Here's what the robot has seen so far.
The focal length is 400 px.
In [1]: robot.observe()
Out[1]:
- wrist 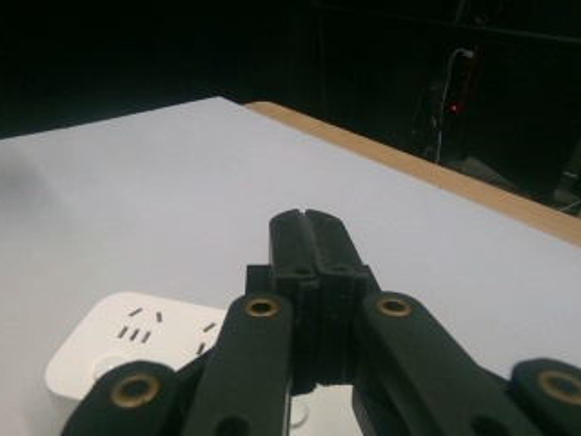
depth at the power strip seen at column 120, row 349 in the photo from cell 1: 192 millimeters
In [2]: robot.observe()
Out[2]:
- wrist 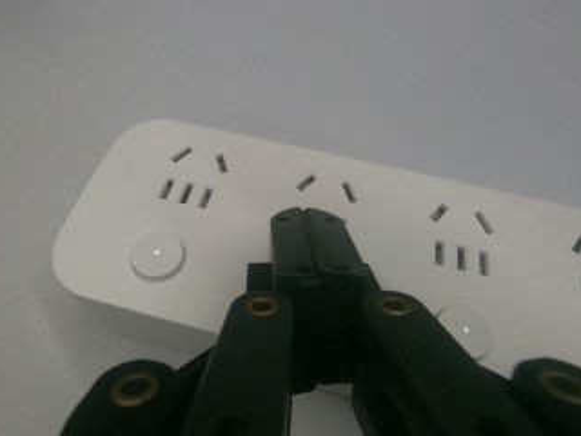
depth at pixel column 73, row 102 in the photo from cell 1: 911 millimeters
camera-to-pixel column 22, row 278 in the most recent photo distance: 136 millimeters
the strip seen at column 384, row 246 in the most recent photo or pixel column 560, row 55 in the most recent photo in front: the strip seen at column 384, row 246 in the most recent photo
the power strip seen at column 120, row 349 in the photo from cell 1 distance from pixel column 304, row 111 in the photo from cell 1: 1541 millimeters
